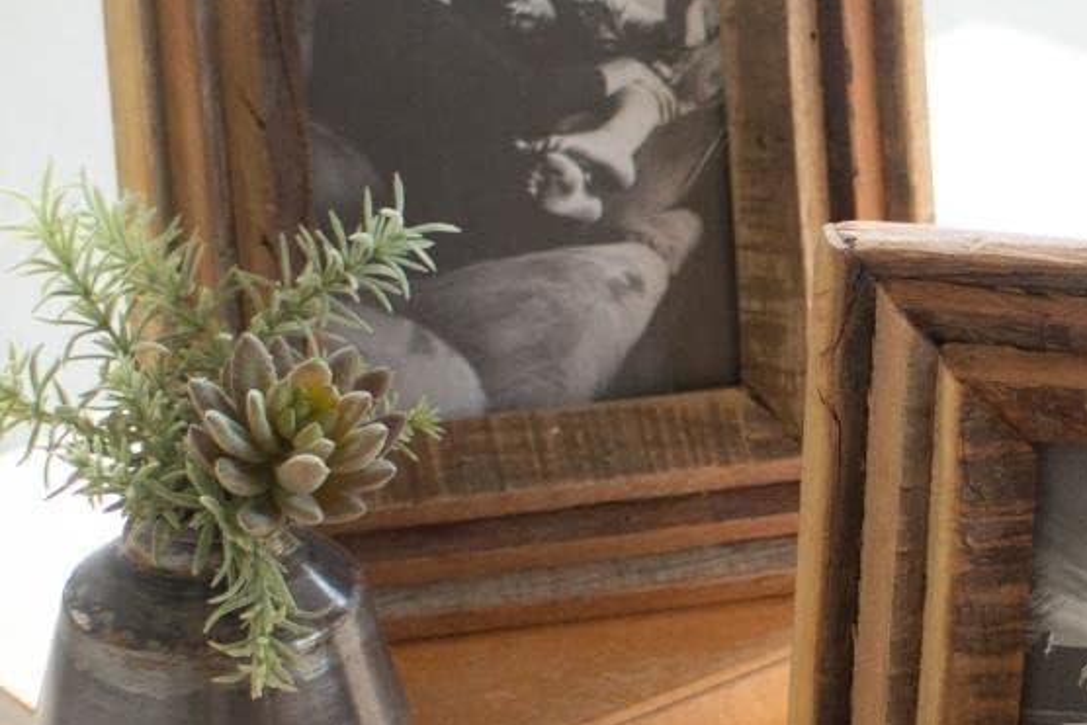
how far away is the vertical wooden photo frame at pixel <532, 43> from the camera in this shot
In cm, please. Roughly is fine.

about 146 cm

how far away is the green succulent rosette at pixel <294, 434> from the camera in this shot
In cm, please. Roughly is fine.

about 132 cm

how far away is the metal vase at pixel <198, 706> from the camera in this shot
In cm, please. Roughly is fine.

about 133 cm

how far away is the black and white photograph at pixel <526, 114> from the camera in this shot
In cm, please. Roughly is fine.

about 146 cm

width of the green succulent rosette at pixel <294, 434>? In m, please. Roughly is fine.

about 0.05 m

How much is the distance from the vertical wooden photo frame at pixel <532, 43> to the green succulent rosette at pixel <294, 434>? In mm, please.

about 182 mm

